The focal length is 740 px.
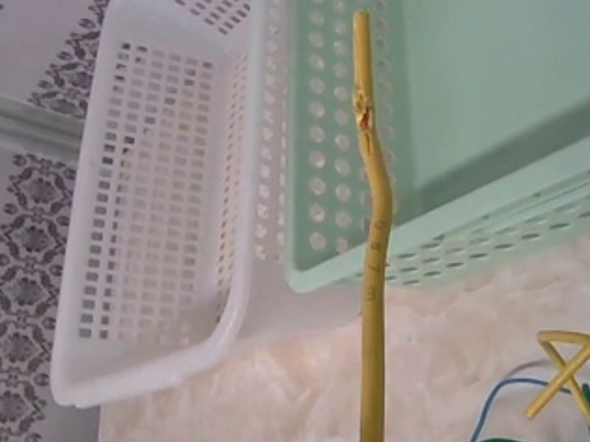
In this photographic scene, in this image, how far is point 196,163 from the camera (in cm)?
61.1

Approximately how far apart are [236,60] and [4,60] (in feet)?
0.910

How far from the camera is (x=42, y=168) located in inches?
33.78

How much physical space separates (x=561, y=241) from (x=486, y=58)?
0.385ft

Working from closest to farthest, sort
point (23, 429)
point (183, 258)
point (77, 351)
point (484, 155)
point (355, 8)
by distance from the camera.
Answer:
point (484, 155) → point (355, 8) → point (77, 351) → point (183, 258) → point (23, 429)

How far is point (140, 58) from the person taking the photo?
2.047ft

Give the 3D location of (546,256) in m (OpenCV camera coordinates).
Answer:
(0.113, 0.016, 0.320)

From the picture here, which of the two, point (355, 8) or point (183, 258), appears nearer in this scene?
point (355, 8)

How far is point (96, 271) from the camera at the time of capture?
554 mm

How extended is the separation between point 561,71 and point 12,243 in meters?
0.642

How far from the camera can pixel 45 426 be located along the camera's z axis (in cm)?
76.0

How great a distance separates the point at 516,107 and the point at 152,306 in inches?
12.62

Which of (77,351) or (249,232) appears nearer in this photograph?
(249,232)

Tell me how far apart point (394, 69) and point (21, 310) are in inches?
20.82

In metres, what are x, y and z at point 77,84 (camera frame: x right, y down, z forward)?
(-0.229, -0.145, 0.804)

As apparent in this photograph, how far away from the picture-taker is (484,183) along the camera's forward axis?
0.360 m

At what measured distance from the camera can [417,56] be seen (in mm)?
429

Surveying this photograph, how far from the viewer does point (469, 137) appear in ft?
1.236

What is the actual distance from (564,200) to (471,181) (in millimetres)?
111

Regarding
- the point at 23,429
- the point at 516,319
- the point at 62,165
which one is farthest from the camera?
the point at 62,165

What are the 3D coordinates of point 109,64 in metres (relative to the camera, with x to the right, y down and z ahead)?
(-0.149, -0.127, 0.611)

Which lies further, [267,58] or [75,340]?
[75,340]

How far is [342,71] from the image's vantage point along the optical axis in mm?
399
